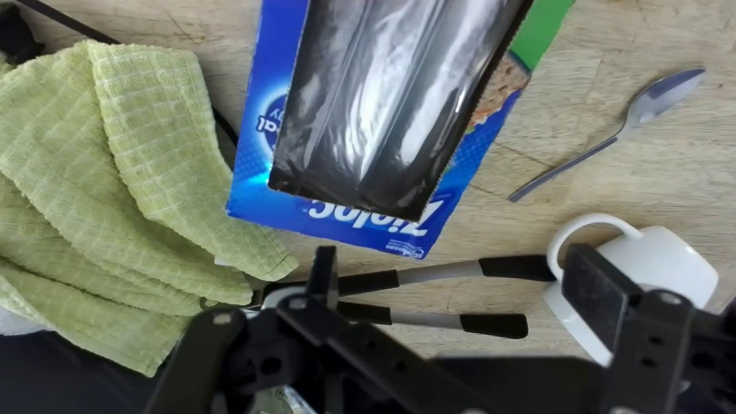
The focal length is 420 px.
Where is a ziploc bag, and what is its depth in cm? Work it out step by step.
Position in the image: (397, 58)
Edge pixels: (293, 69), (471, 112)
Apparent size = √((471 − 293)² + (112 − 69)²) = 183 px
Real size ≈ 8.9 cm
Depth = focal length × real size ÷ apparent size = 420 × 8.9 ÷ 183 = 20.4 cm
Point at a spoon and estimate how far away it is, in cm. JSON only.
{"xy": [668, 91], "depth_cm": 28.5}
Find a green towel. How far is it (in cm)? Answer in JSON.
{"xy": [118, 229], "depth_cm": 27.6}
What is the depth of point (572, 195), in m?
0.353
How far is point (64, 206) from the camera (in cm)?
24.7
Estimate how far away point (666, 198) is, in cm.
35.9
